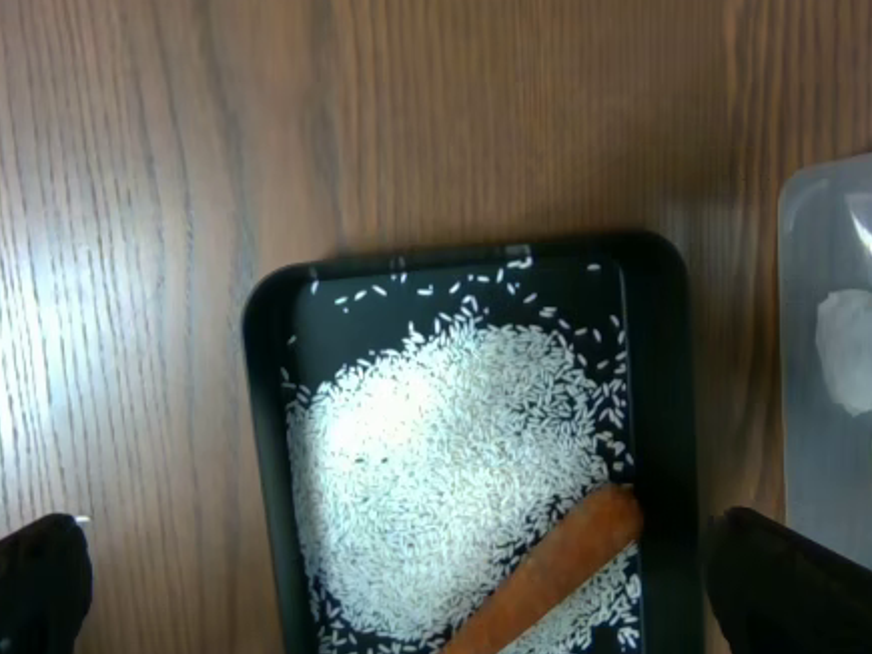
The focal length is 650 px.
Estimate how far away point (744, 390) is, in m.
0.327
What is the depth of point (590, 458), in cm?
31.9
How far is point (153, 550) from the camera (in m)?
0.304
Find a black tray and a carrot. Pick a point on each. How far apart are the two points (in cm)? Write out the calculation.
Black tray: at (642, 271), depth ~ 30.0 cm
Carrot: at (598, 526), depth ~ 30.0 cm
Gap across the image ~ 11.9 cm
Depth gap = 30.0 - 30.0 = 0.0 cm
Distance = sqrt(gap across the image**2 + depth gap**2) = sqrt(11.9**2 + 0.0**2) = 11.9 cm
